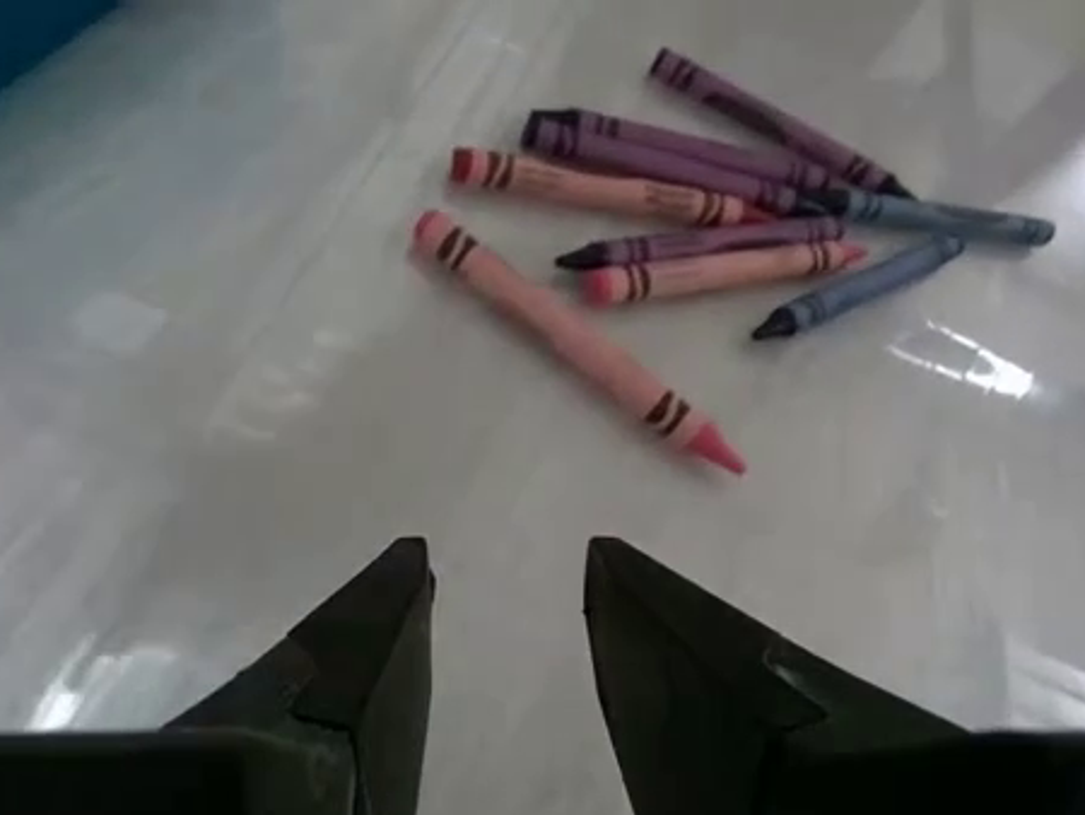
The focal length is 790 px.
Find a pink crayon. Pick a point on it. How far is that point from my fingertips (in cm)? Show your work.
Where the fingertips would meet: pixel (508, 580), depth ≈ 11.0 cm
Pink crayon: pixel (529, 302), depth ≈ 17.7 cm
Ahead = object depth - fingertip depth = 17.7 - 11.0 = 6.7 cm
Right of the fingertips ≈ 1.1 cm
Down from the fingertips ≈ -5.1 cm
Distance = √(ahead² + right² + down²) = √(6.7² + 1.1² + (-5.1)²) = 8.5 cm
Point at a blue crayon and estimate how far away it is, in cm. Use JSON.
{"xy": [919, 261], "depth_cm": 22.5}
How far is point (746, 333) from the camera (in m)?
0.196
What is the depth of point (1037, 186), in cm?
27.5
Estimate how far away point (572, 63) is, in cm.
23.7
